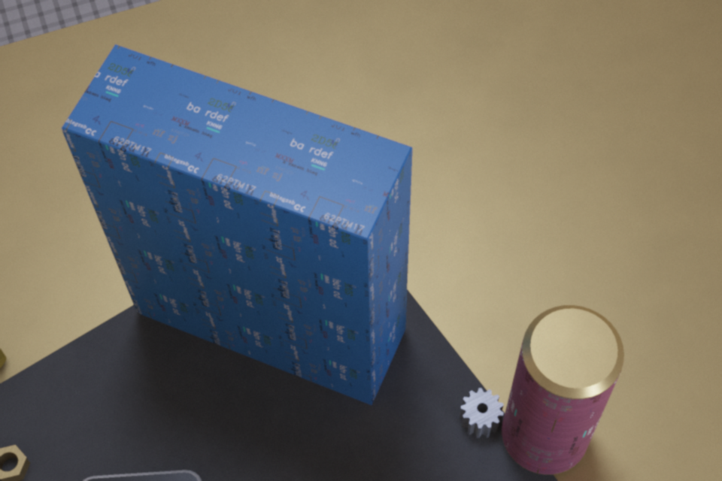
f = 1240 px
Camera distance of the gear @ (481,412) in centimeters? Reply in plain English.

The camera depth at the gear @ (481,412) is 76.6cm.

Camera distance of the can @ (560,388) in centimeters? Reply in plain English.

The camera depth at the can @ (560,388) is 63.3cm.

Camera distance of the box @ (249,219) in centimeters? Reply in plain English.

The camera depth at the box @ (249,219) is 61.4cm.

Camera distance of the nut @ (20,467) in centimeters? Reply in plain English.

The camera depth at the nut @ (20,467) is 74.5cm.

